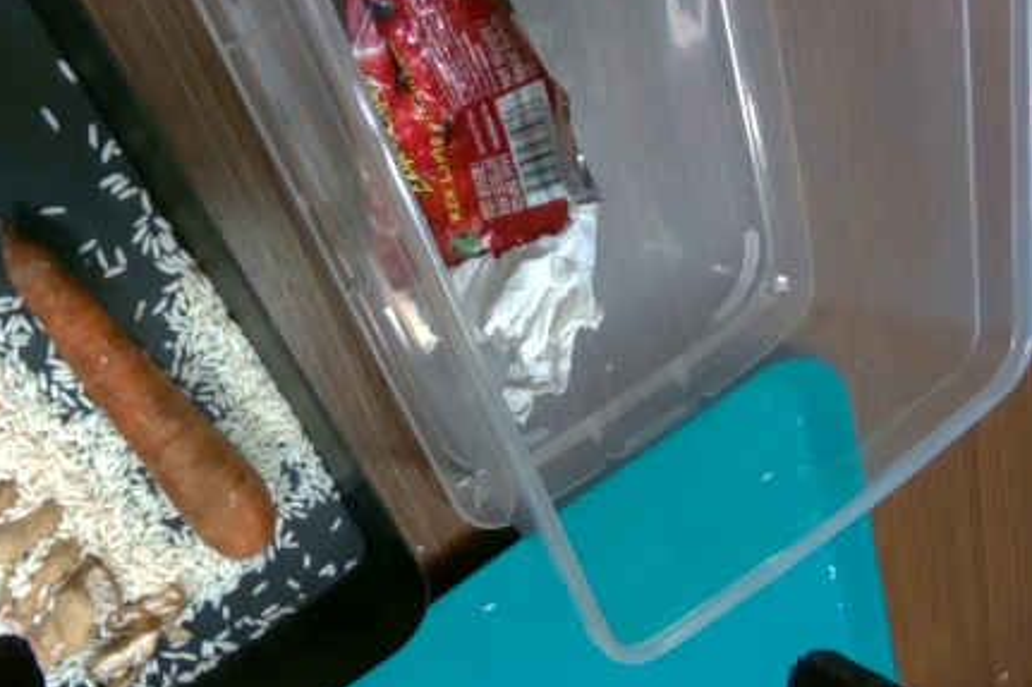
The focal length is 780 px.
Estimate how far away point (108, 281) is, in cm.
23.7
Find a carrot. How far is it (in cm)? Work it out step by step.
Pixel: (199, 465)
Endpoints: (104, 408), (156, 366)
Span in the image = √((156 − 104)² + (408 − 366)²) = 67 px
Real span ≈ 2.0 cm
Depth = focal length × real span ÷ span in the image = 780 × 2.0 ÷ 67 = 23.3 cm
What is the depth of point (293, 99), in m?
0.238
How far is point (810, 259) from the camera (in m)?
0.336
